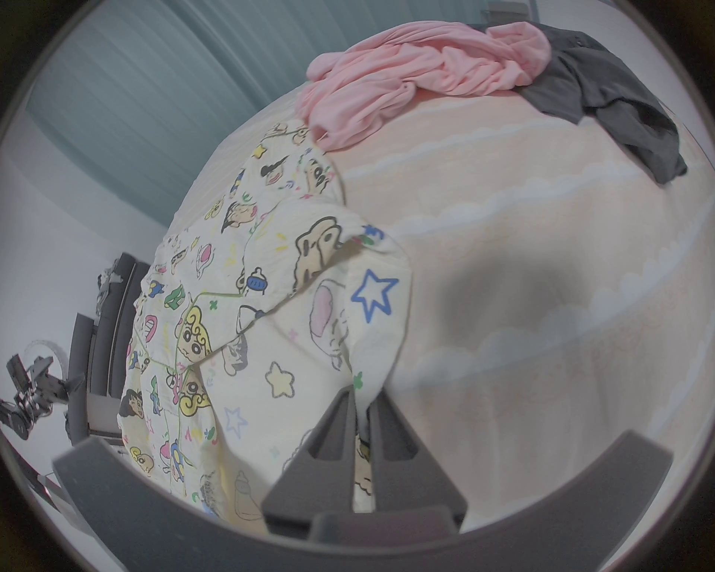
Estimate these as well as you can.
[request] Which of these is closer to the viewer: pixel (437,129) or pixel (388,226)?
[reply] Pixel (388,226).
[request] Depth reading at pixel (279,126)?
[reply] Approximately 205 mm.
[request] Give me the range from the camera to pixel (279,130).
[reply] Approximately 204 mm.
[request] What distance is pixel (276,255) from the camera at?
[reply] Approximately 104 mm.
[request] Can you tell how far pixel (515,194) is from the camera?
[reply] Approximately 82 mm.
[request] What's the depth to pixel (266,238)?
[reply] Approximately 111 mm.
